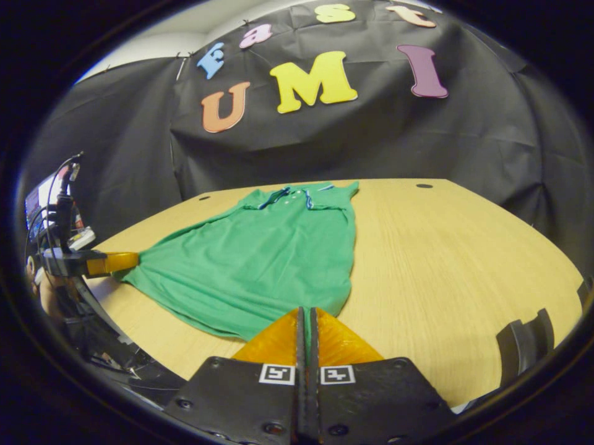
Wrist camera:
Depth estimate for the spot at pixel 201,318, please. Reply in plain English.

The z-distance from the camera to the spot at pixel 201,318 is 0.162m.

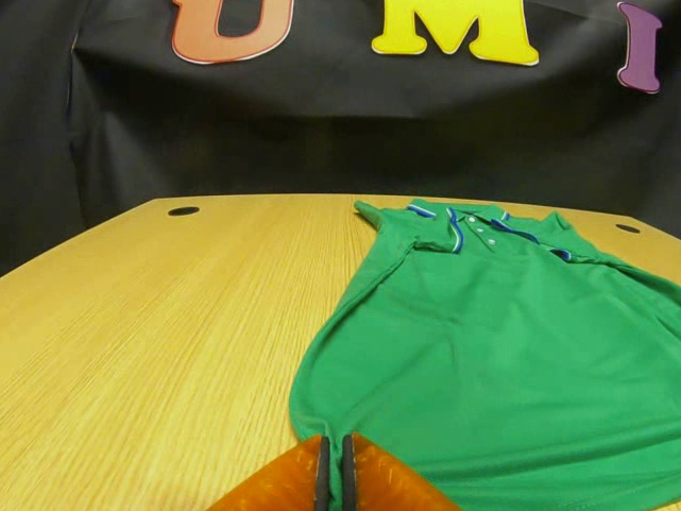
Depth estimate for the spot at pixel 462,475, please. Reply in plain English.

The z-distance from the camera to the spot at pixel 462,475 is 0.117m.

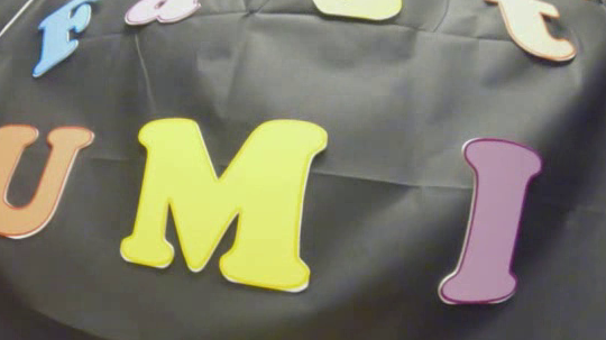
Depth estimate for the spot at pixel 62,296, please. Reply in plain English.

The z-distance from the camera to the spot at pixel 62,296 is 0.524m.

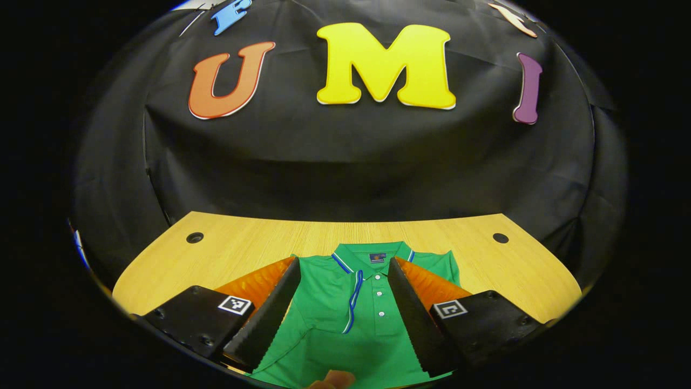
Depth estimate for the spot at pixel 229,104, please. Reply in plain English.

The z-distance from the camera to the spot at pixel 229,104 is 0.336m.

